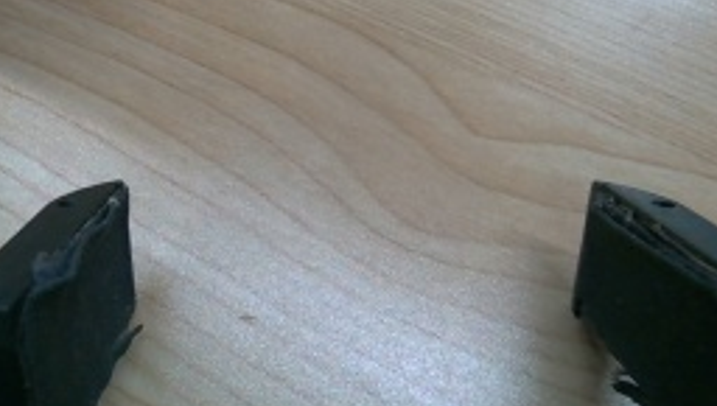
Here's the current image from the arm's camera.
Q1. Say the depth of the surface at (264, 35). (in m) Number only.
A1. 0.131

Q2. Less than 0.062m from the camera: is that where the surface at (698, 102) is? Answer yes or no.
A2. No

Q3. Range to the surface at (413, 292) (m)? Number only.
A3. 0.107

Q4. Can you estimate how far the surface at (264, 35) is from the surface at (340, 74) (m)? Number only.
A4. 0.020

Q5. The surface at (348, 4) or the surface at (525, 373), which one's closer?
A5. surface at (525, 373)

